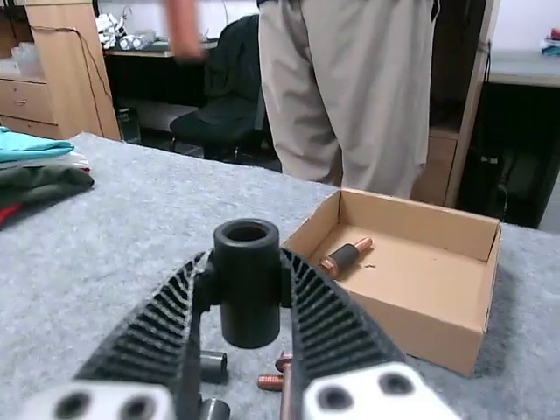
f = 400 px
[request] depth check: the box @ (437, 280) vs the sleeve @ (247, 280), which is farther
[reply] the box
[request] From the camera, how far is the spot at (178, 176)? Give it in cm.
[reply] 52.5 centimetres
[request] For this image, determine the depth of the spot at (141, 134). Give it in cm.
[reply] 198.3 centimetres
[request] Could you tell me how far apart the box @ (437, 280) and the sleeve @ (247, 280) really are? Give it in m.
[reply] 0.258 metres
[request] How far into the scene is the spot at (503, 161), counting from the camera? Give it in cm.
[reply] 126.8 centimetres
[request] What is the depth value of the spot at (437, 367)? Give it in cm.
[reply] 25.9 centimetres
